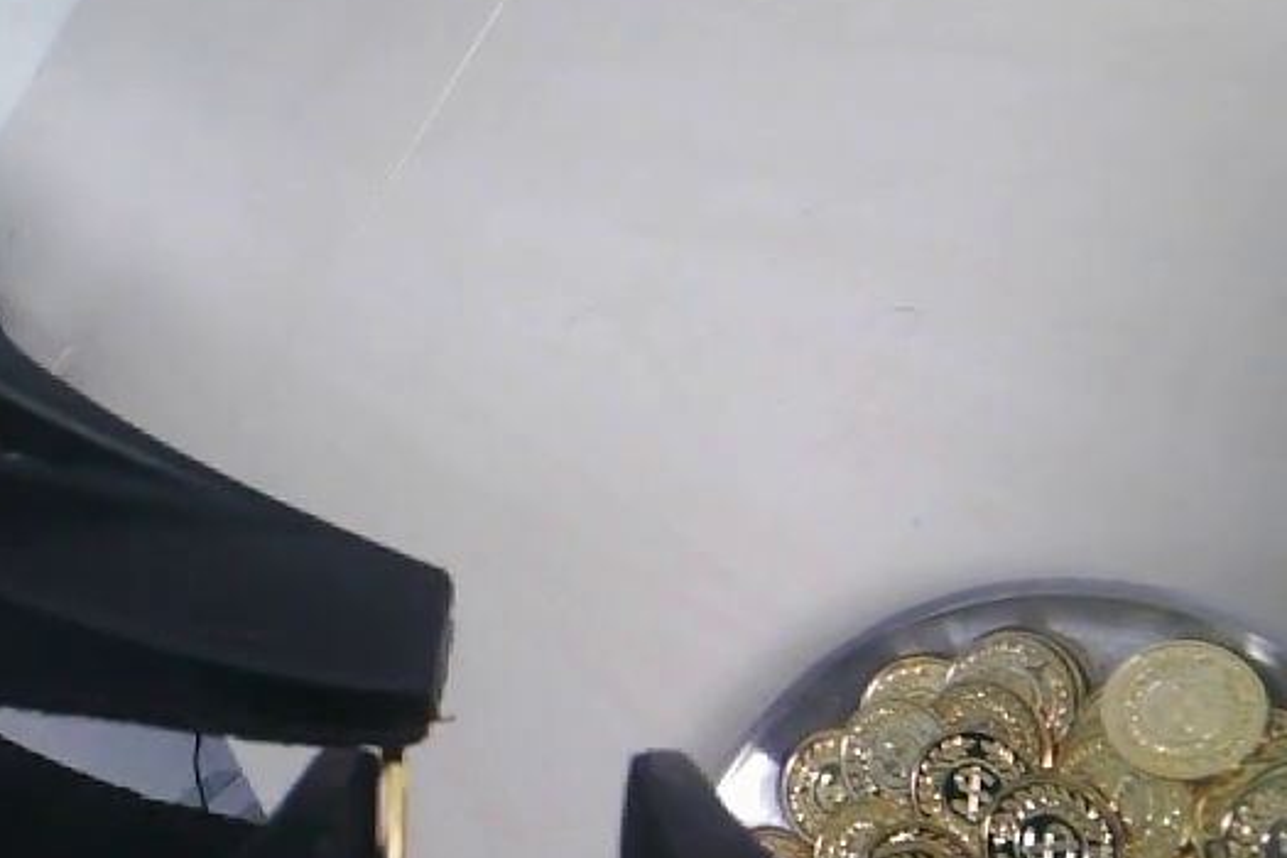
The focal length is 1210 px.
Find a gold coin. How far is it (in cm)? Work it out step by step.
Position in the image: (1185, 709)
Edge pixels: (1186, 641), (1186, 778)
Apparent span = 778 - 641 = 137 px
Real span ≈ 3.2 cm
Depth = focal length × real span / apparent span = 1210 × 3.2 / 137 = 28.3 cm
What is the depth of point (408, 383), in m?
0.600
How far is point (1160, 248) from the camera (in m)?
0.345
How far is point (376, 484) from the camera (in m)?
0.582
